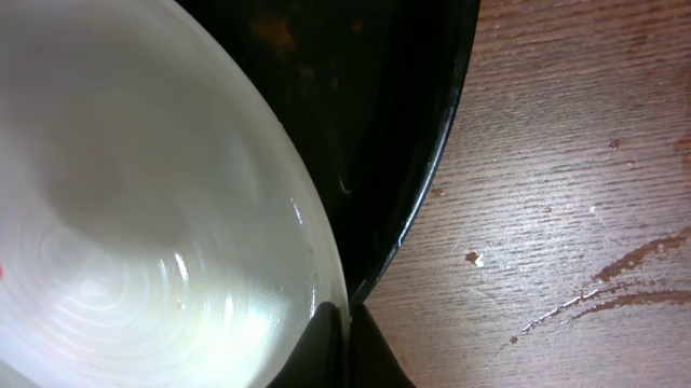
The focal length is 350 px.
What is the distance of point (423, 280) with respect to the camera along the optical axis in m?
0.14

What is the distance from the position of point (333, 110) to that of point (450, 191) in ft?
0.17

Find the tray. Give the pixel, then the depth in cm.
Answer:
(410, 120), 10.9 cm

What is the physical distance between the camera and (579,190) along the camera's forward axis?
12.6cm

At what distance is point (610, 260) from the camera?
13.8 cm

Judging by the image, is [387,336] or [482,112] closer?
[482,112]

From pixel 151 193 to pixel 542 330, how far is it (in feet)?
0.54

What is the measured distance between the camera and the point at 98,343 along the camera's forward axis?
5.07 inches

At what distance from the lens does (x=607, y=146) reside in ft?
0.39

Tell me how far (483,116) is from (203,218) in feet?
0.32

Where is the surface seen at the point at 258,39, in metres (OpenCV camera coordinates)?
(-0.025, -0.046, 0.105)

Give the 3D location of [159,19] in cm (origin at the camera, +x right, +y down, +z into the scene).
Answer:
(-5.1, -4.8, 9.6)

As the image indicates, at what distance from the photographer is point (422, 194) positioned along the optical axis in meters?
0.12

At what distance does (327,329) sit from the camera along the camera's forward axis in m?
0.08

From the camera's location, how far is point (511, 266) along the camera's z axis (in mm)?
139

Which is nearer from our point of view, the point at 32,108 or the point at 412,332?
the point at 32,108

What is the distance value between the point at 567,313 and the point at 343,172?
0.12 m

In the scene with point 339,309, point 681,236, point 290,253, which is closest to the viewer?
point 339,309
